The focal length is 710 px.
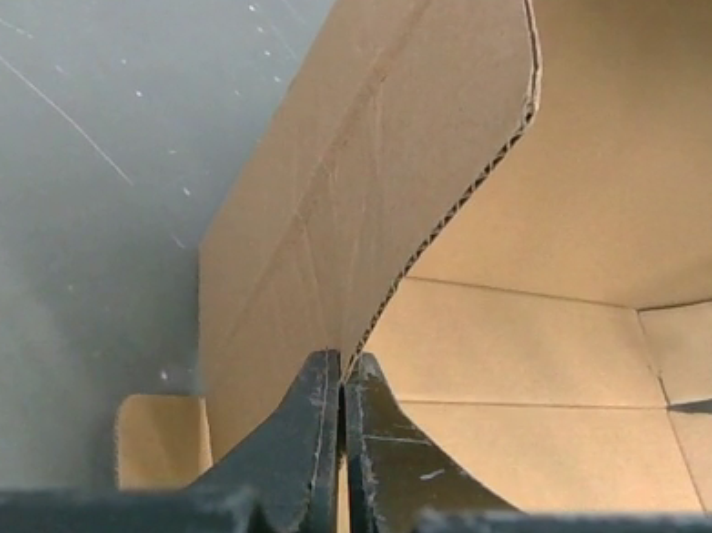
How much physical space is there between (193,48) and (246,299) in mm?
170

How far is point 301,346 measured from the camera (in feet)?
0.509

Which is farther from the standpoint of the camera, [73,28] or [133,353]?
[73,28]

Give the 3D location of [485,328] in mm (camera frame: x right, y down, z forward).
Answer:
(57, 28, 319)

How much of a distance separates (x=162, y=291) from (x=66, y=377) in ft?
0.157

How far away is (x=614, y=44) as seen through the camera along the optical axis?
8.63 inches

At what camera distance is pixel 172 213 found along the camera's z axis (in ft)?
0.907

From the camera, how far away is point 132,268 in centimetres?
25.7

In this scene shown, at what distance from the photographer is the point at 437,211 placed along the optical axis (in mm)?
119

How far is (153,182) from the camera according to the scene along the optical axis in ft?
0.915

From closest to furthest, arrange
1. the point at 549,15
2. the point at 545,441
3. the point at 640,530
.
the point at 640,530 → the point at 549,15 → the point at 545,441

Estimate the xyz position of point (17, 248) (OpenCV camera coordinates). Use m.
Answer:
(-0.115, -0.006, 0.238)

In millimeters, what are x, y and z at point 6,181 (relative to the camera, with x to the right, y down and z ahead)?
(-123, -30, 247)

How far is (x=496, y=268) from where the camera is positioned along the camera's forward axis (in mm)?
315

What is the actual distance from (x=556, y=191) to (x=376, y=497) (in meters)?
0.219

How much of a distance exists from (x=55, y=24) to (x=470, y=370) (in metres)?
0.225

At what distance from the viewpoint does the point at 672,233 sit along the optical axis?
0.318 meters

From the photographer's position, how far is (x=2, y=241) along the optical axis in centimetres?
23.6

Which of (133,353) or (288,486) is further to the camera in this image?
(133,353)

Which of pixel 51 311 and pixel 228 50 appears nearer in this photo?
pixel 51 311

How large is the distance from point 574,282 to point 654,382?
0.240 feet

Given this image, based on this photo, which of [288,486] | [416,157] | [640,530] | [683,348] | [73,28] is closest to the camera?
[640,530]

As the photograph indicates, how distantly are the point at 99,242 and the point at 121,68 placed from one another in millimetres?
85
